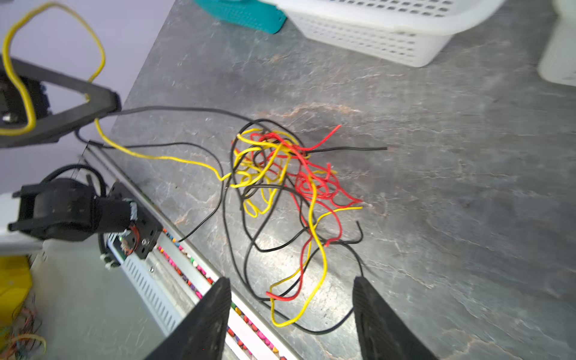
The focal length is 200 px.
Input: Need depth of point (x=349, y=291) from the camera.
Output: 82 millimetres
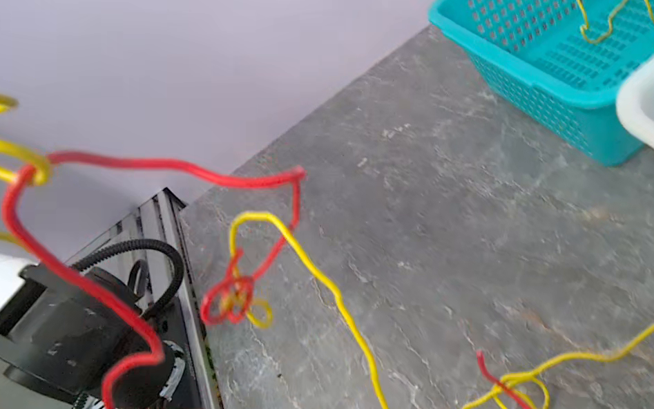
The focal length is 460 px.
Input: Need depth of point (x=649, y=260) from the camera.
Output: 301 millimetres
